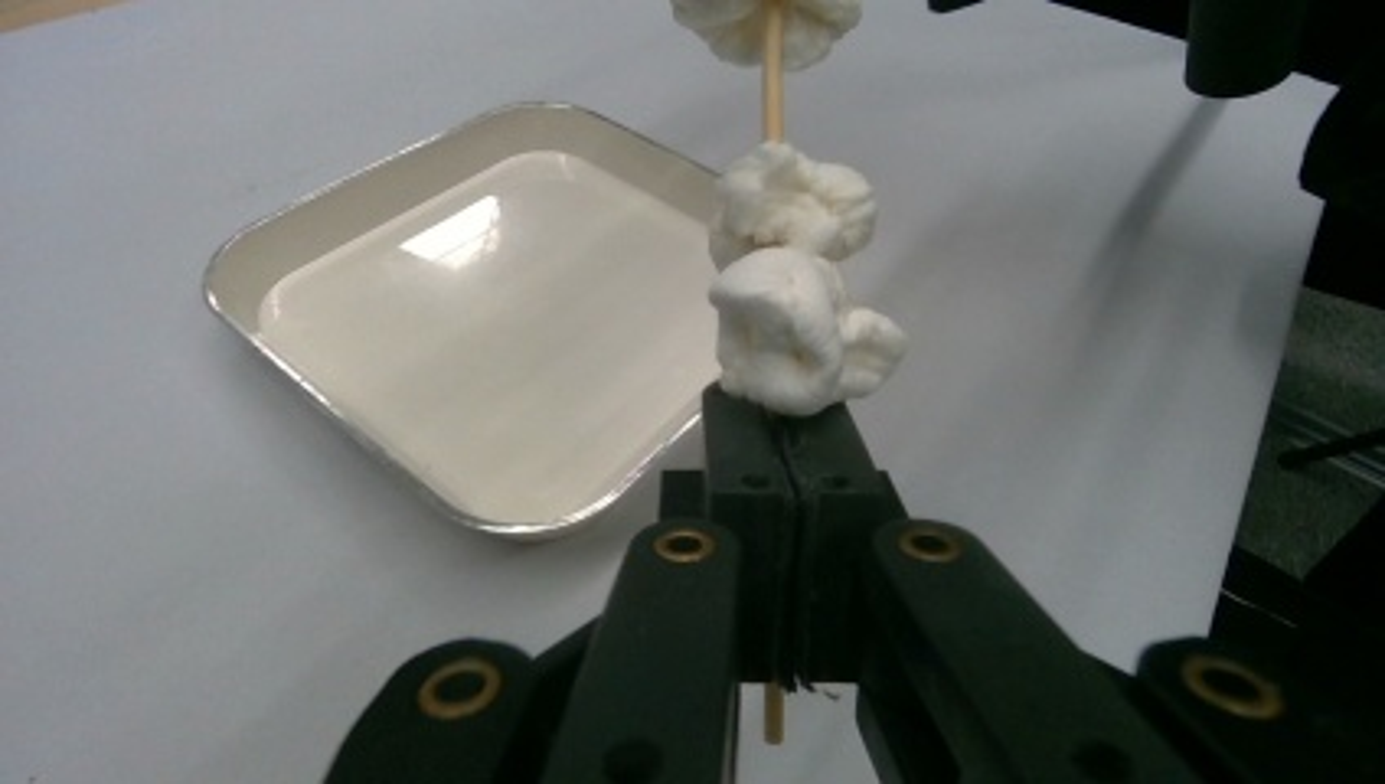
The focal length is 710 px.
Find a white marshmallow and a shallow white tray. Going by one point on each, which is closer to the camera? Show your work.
White marshmallow: at (795, 204), depth ≈ 10.2 cm
Shallow white tray: at (468, 292), depth ≈ 22.9 cm
Depths: 10.2 < 22.9
Answer: white marshmallow
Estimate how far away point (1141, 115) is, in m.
0.346
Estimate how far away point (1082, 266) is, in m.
0.267
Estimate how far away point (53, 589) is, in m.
0.160
